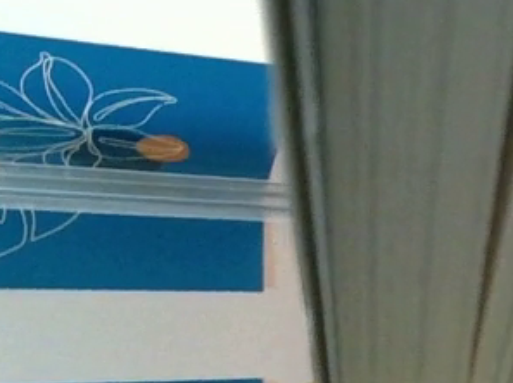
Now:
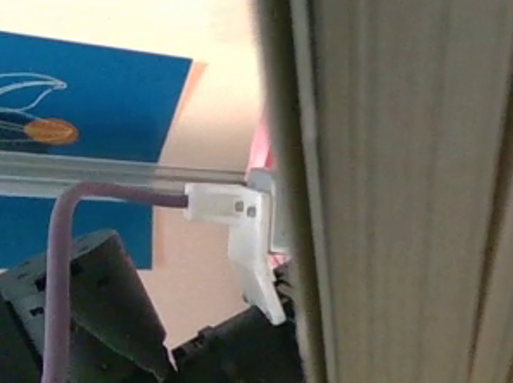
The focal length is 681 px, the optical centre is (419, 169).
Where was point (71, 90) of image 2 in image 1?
[181, 105]
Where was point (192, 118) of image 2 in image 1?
hidden
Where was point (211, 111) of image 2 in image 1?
hidden
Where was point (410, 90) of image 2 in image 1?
moved
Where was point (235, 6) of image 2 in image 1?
hidden
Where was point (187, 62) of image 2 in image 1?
hidden
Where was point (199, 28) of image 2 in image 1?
hidden
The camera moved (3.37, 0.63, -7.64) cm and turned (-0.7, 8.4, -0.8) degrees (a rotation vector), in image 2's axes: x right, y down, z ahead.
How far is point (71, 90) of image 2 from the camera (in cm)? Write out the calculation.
Match in image 1: (181, 105)
Lens distortion: small
With the camera's turn undone = (181, 105) rotated by (0.7, -8.4, 0.8) degrees = (63, 88)
Shift in x = 63 − 71 = -8 px, too small to triangulate
Depth by eye ≈ 76.6 cm
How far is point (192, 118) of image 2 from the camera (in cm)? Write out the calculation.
Match in image 1: hidden, so can't triangulate
Depth by eye ≈ 85.5 cm
